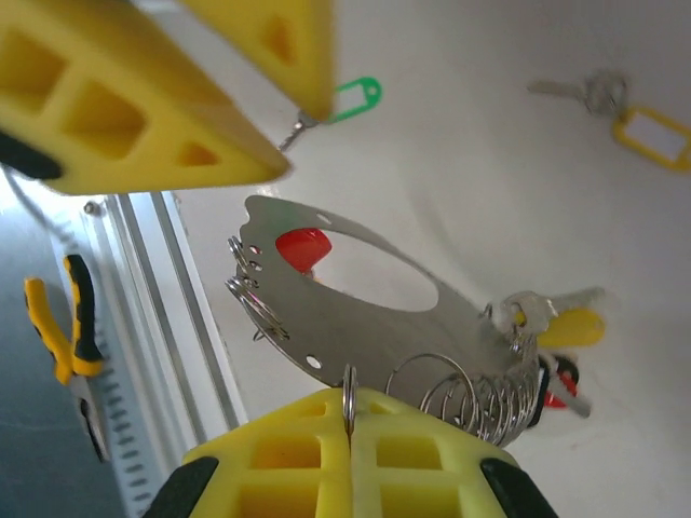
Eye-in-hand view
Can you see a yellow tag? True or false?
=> True.
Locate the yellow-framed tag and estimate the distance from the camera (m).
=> (647, 135), 0.23 metres
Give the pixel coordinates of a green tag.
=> (356, 99)
